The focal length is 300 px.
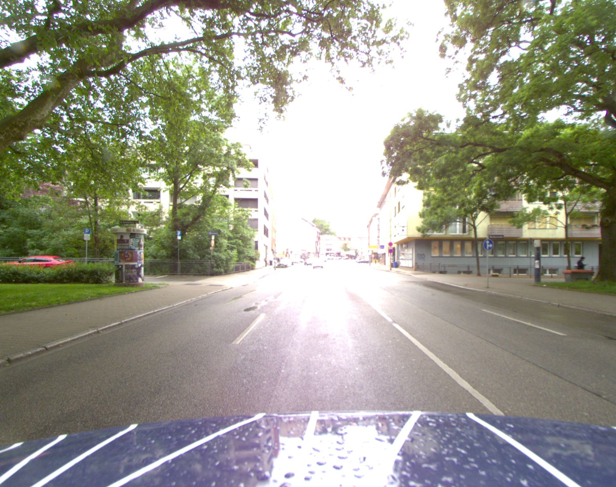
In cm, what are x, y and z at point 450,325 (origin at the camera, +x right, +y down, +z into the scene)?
(360, 206, 738)

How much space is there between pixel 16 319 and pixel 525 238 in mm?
40990

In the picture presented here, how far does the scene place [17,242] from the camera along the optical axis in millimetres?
29708

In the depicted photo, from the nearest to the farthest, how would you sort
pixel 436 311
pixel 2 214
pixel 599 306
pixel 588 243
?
1. pixel 436 311
2. pixel 599 306
3. pixel 2 214
4. pixel 588 243

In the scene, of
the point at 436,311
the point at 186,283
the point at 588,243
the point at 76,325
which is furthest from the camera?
the point at 588,243

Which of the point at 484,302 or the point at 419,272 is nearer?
the point at 484,302

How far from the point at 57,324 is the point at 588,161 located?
28108 millimetres

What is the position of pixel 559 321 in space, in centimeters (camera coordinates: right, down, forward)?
(694, 215, 804)

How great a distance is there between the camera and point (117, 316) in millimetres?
8645

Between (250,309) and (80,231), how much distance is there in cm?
2470

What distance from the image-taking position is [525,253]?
34.5 metres

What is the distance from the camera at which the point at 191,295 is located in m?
13.6

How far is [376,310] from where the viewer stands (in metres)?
9.15

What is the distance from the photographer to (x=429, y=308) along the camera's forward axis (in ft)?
31.6

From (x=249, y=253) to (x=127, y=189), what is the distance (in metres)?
16.3

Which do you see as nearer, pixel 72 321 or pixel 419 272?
pixel 72 321

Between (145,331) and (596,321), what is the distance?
11907mm

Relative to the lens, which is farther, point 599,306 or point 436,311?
point 599,306

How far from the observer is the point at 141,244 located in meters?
14.7

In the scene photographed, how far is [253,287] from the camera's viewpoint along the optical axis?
1774 centimetres

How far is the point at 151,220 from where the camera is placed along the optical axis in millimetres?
32659

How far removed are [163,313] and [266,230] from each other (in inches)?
1827

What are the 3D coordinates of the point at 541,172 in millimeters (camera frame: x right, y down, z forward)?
(13456, -4067, 17280)
